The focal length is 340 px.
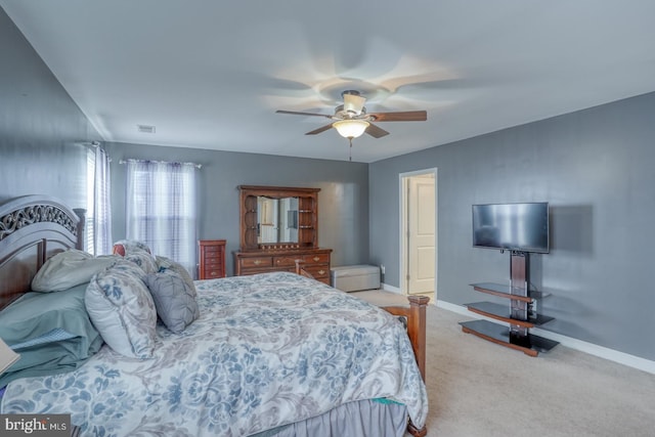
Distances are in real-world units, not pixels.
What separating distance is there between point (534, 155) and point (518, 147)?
225 mm

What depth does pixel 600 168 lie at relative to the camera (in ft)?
10.8

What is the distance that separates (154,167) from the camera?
15.9 ft

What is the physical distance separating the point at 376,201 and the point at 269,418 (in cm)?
508

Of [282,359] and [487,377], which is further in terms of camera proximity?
[487,377]

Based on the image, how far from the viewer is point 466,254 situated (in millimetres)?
4676

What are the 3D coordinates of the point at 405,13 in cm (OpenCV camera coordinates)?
(41, -106, 177)

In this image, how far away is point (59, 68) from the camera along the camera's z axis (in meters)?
2.36

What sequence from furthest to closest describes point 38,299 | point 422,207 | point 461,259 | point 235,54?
point 422,207, point 461,259, point 235,54, point 38,299

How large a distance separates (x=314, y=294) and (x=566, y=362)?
249 centimetres

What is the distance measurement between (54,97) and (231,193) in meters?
3.00

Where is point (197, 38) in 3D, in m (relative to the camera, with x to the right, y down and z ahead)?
(-0.77, -1.06, 2.01)

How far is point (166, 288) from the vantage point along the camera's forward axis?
1.97 meters

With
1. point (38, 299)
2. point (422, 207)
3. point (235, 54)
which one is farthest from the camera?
point (422, 207)

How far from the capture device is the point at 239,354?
1701 millimetres

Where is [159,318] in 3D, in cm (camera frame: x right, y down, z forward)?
(-100, 60, 202)

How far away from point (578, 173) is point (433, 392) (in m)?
2.62

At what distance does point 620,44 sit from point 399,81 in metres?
1.35

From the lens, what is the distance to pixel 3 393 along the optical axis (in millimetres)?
1335

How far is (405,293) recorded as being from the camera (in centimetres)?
587

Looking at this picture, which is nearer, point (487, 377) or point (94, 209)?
point (487, 377)

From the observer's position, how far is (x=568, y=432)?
2154mm

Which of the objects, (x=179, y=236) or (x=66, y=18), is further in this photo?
(x=179, y=236)
